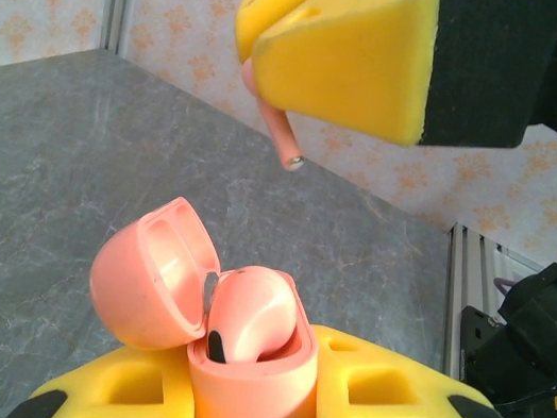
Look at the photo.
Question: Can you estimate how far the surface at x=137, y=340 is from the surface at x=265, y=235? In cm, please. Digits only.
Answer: 44.8

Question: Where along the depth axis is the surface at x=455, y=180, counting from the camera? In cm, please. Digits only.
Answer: 69.4

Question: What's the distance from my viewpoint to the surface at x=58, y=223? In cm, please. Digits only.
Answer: 40.2

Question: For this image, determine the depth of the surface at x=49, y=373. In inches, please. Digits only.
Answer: 11.6

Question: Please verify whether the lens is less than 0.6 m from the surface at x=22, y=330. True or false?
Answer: True.

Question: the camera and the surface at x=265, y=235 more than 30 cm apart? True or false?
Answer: True.

